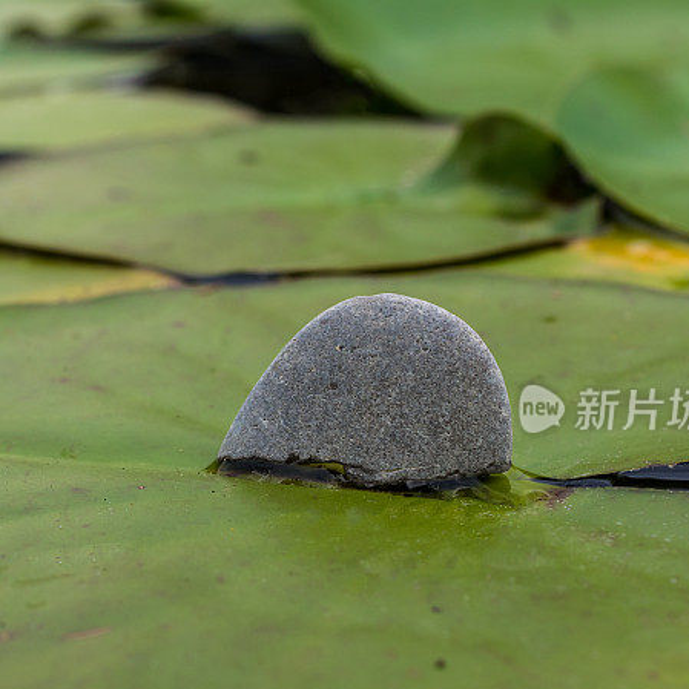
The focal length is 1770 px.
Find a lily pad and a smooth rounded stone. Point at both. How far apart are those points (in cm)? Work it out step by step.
Lily pad: at (270, 200), depth ≈ 53.1 cm
Smooth rounded stone: at (379, 398), depth ≈ 34.5 cm
Difference in the image plane ≈ 6.3 cm
Depth difference = 53.1 - 34.5 = 18.6 cm
Straight-line distance = √(difference in the image plane² + depth difference²) = √(6.3² + 18.6²) = 19.6 cm
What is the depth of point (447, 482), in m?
0.348
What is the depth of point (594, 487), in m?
0.347
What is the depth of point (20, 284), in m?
0.477
